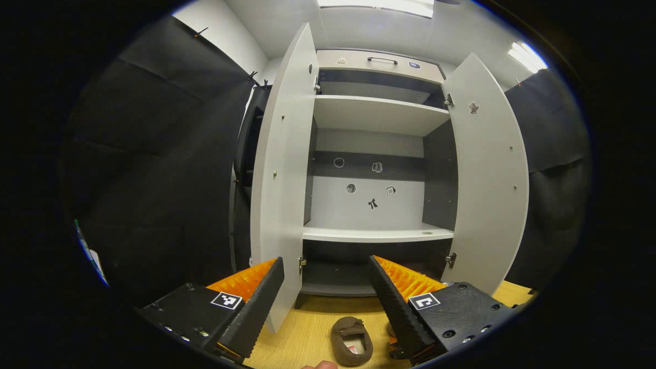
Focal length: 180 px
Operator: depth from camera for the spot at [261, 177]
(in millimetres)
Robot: Roughly 202 millimetres
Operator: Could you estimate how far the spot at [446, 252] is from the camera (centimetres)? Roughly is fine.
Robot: Roughly 41 centimetres
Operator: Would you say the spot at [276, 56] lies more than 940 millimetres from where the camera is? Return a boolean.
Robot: True
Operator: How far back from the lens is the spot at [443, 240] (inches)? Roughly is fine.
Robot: Roughly 18 inches
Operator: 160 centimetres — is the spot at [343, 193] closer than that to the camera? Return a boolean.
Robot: True
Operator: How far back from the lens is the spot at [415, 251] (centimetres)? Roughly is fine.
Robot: Roughly 62 centimetres
